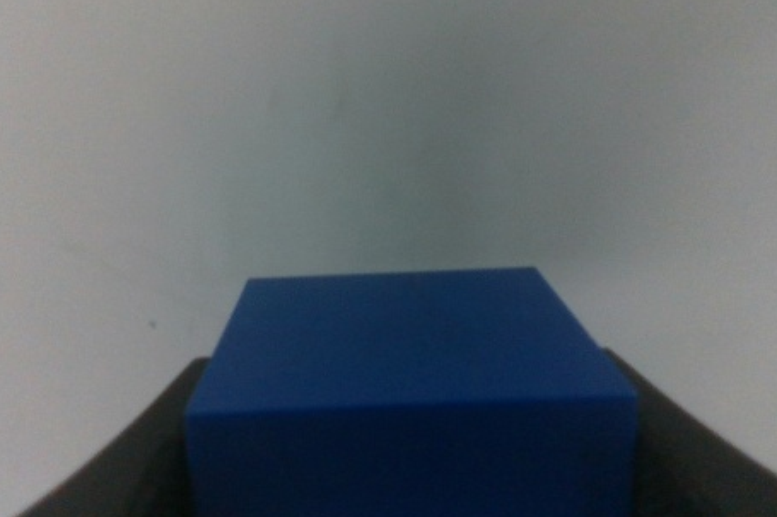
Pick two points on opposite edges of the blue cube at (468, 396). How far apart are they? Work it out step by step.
Actual span ≈ 5.4 cm
Edge pixels: (193, 396), (634, 396)
Span in pixels = 634 - 193 = 441 px
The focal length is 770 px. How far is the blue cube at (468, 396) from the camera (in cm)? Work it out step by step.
Depth = focal length * actual span / span in pixels = 770 * 5.4 / 441 = 9.4 cm
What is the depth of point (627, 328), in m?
0.174
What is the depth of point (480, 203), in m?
0.167
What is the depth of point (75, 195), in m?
0.161
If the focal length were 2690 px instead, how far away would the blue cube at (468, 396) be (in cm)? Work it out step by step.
Depth = focal length * actual span / span in pixels = 2690 * 5.4 / 441 = 32.9 cm
